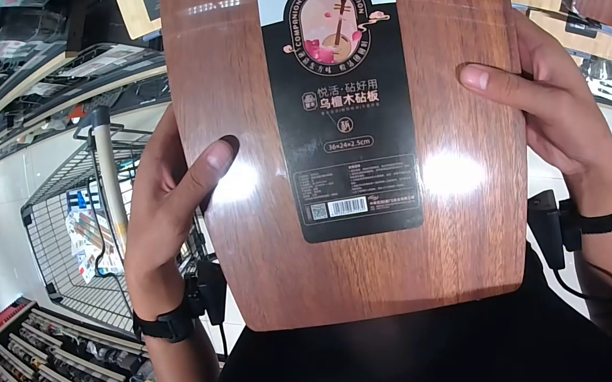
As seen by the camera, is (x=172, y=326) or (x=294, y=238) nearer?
(x=294, y=238)

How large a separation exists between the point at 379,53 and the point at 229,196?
0.14 metres

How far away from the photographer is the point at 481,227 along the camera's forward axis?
0.21 m

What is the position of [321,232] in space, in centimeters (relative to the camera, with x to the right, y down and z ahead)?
(1.1, 2.9, 22.8)

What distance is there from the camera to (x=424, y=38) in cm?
18.1

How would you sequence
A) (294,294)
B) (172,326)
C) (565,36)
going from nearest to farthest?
(294,294), (172,326), (565,36)

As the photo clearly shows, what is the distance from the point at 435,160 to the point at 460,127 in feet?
0.09

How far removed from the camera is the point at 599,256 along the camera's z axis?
20.1 cm

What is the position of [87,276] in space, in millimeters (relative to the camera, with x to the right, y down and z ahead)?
(-780, 251, 920)

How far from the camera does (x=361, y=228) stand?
22.3 cm

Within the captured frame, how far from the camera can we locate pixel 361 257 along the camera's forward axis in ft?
0.75

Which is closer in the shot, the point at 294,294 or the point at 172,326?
the point at 294,294

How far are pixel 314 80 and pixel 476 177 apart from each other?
125 mm

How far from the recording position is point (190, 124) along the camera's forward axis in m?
0.22

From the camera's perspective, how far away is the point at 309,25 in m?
0.19

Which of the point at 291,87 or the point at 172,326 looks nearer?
the point at 291,87

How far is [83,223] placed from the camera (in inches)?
36.34

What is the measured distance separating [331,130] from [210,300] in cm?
21.8

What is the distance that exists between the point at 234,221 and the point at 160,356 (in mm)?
180

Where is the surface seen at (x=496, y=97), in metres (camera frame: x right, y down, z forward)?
(0.111, -0.061, 0.168)

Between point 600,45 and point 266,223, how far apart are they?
2.954 ft

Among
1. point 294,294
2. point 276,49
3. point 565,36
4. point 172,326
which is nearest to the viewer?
point 276,49

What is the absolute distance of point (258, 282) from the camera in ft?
0.82
